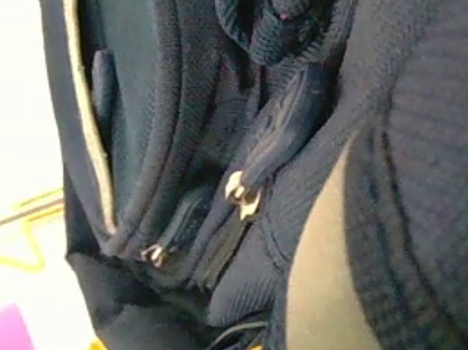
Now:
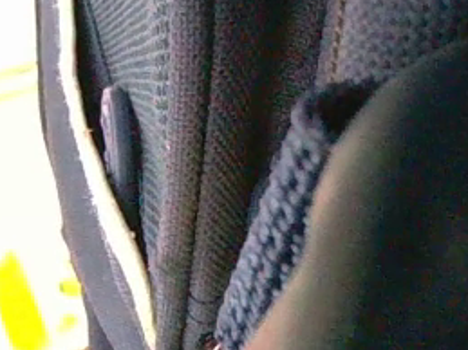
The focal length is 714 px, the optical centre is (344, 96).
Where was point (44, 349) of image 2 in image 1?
out of view
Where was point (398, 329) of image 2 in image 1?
moved
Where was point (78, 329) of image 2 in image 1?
out of view
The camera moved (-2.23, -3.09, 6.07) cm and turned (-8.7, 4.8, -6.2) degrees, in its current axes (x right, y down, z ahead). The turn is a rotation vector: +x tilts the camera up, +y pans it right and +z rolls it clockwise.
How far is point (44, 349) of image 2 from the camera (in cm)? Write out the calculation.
Match in image 1: out of view, so can't triangulate
Depth ≈ 54.4 cm
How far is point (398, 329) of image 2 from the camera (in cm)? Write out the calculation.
Match in image 1: it moved, so can't triangulate
Depth ≈ 6.6 cm
